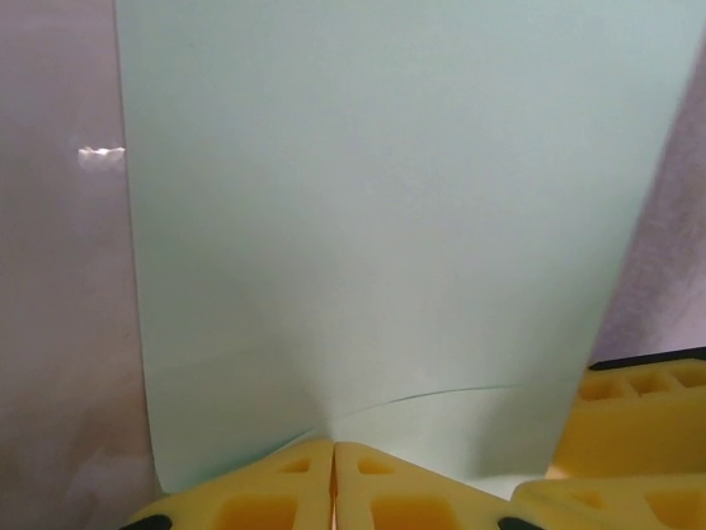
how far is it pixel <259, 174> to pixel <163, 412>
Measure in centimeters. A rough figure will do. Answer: 4 cm.
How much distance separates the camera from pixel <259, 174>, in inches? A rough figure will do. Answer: 3 in.
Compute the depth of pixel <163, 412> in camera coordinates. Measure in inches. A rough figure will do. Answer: 3 in.
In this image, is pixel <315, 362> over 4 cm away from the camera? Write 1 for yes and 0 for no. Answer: 1
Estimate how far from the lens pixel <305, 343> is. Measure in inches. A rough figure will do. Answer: 3 in.
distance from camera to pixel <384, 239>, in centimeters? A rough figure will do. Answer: 9 cm.
